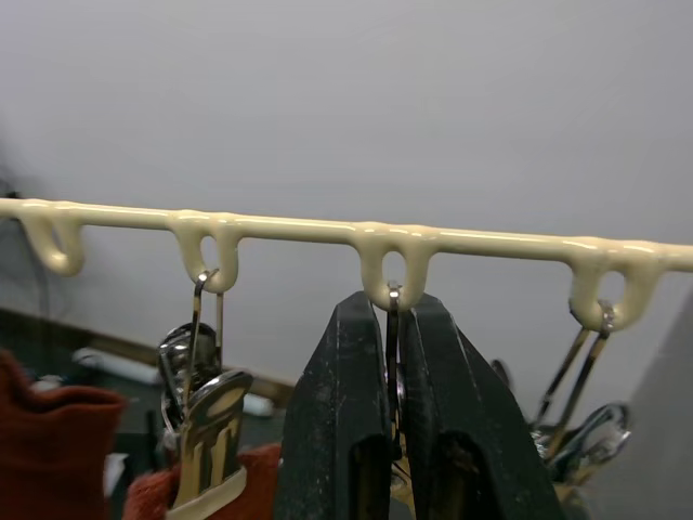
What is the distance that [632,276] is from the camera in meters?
0.085

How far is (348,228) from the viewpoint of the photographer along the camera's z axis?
91mm

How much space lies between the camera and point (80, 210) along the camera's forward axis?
4.15 inches

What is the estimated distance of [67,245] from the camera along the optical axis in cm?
10.9

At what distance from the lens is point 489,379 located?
6.8cm

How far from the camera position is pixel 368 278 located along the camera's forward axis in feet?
0.291

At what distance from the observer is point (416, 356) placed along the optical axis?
0.075 metres

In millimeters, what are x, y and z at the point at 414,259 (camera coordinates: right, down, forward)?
(14, 1, 88)

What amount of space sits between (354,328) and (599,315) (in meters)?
0.055

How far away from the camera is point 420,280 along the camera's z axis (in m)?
0.087

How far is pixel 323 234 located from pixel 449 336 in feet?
0.117

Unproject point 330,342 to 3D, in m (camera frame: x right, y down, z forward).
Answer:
(-0.003, 0.016, 0.078)

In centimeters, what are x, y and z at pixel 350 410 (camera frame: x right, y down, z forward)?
(0.0, 2.3, 6.3)

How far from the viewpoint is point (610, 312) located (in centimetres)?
9.1
